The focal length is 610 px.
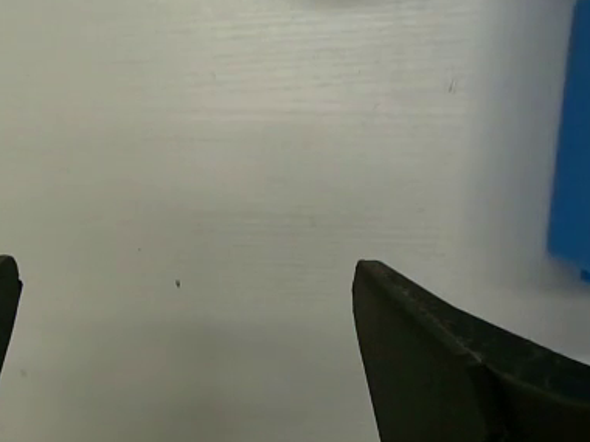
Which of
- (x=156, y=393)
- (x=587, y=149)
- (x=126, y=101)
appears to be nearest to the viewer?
(x=587, y=149)

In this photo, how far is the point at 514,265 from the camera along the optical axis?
337 mm

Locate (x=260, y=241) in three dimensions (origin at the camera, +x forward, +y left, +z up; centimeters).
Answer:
(33.1, 2.0, -1.1)

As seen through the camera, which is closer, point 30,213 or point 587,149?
point 587,149

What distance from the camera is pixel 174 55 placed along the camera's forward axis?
0.32m

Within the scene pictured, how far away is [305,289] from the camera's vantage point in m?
0.34

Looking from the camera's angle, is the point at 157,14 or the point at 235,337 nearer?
the point at 157,14

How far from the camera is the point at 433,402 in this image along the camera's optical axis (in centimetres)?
10.2

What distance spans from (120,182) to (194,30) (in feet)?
0.30

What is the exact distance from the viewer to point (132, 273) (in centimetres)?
33.1

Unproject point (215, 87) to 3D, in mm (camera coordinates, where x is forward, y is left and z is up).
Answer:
(319, 43, 71)

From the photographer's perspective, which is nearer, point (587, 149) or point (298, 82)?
point (587, 149)

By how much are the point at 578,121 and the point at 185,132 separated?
192 mm

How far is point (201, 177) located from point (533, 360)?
0.25 meters

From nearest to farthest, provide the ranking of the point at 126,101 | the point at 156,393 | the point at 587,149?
1. the point at 587,149
2. the point at 126,101
3. the point at 156,393

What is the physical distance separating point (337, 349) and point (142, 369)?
0.360 feet

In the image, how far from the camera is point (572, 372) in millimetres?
86

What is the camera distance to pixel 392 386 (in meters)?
0.12

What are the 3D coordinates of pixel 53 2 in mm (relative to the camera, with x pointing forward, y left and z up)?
(310, 130, 118)

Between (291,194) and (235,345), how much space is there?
89 millimetres

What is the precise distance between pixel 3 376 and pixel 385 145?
253mm

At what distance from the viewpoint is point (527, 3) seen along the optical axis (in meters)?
0.32

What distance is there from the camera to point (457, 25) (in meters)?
0.32
